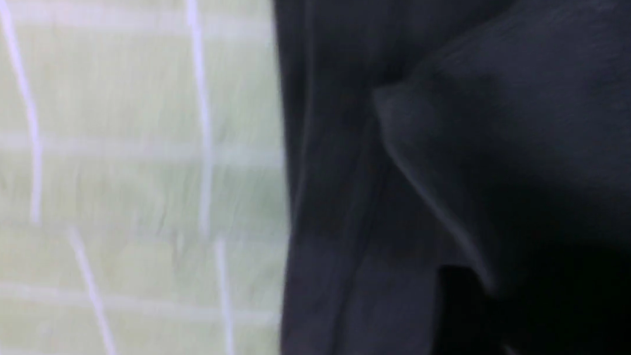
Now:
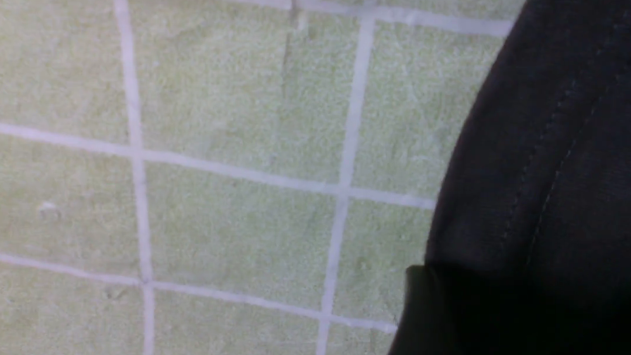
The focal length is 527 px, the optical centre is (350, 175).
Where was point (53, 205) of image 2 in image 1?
[46, 328]
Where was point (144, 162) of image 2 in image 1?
[101, 303]
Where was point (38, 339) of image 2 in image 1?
out of view
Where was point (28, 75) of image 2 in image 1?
[21, 262]
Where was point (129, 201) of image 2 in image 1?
[95, 324]
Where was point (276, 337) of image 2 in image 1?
out of view
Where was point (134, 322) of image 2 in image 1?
out of view
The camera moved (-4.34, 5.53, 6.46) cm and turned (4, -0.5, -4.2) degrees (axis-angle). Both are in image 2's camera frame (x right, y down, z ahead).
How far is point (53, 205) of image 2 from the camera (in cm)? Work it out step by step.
Match in image 1: (46, 328)
Lens distortion: small
With the camera's turn undone = (46, 328) rotated by (-4, 0.5, 4.2) degrees = (34, 345)
Disparity in y = 345 - 205 = 140 px
Pixels from centre = 345 - 175 = 170 px
Depth = (focal length × move down - pixels from centre × move ahead) / disparity = (527 × 5.53 - 170 × 6.46) / 140 = (2914.31 - 1098.2) / 140 = 1816.11 / 140 = 13.0 cm
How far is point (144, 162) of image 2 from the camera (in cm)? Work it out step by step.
Match in image 1: (101, 303)
Lens distortion: small
With the camera's turn undone = (101, 303) rotated by (-4, 0.5, 4.2) degrees = (92, 323)
Disparity in y = 323 - 162 = 161 px
Pixels from centre = 323 - 175 = 148 px
Depth = (focal length × move down - pixels from centre × move ahead) / disparity = (527 × 5.53 - 148 × 6.46) / 161 = (2914.31 - 956.08) / 161 = 1958.23 / 161 = 12.2 cm
